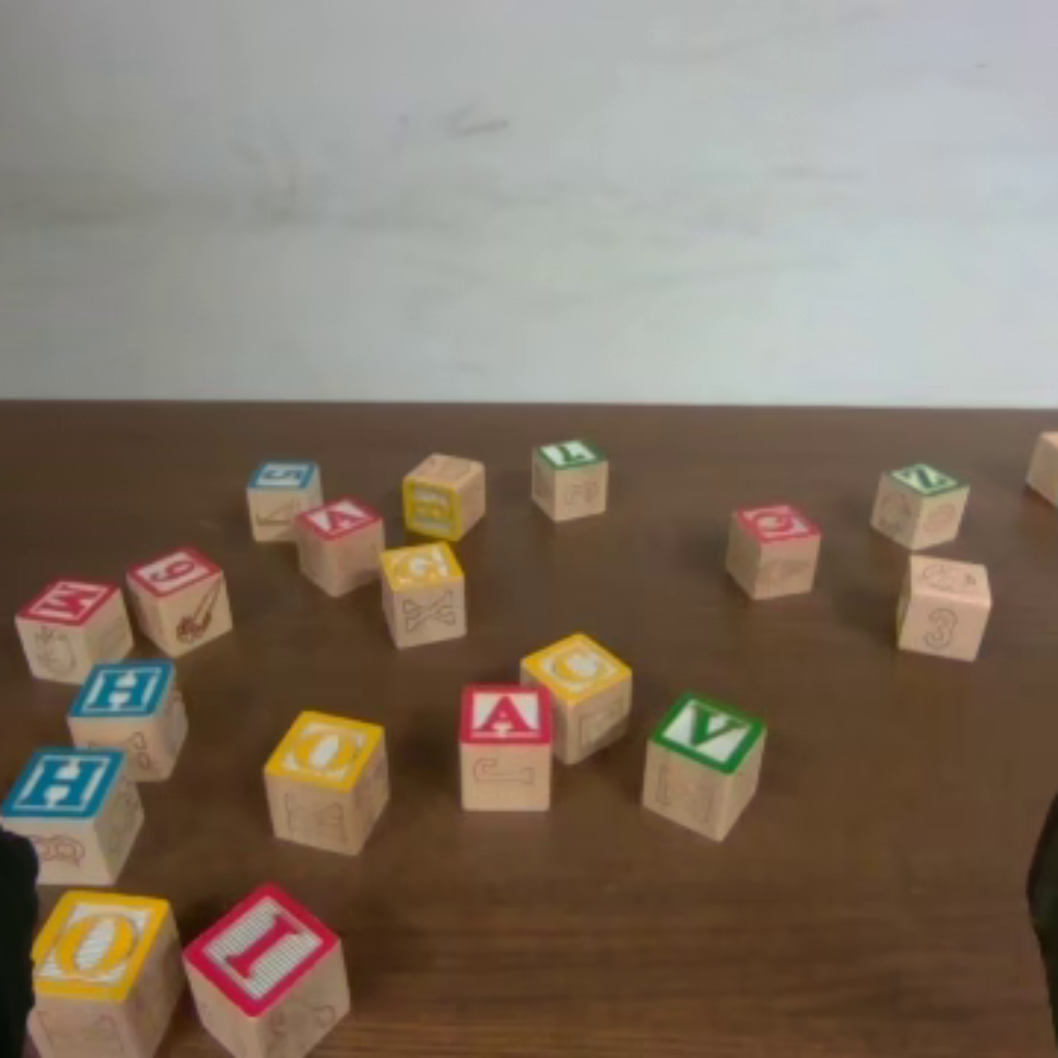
Operator: How wide is the yellow-faced cube near (x=330, y=780), for grasping purposes? Report lengths in cm. Write numbers in words.
Robot: Four centimetres.
Operator: Which is the more faraway one, the red-faced cube near (x=74, y=621) or the yellow-faced cube near (x=330, y=780)?
Robot: The red-faced cube.
Operator: Estimate how far the red-faced cube near (x=74, y=621) lies from the yellow-faced cube near (x=330, y=780) in the physical scene. Report lengths in cm. Write numbers in words.
Robot: Fourteen centimetres.
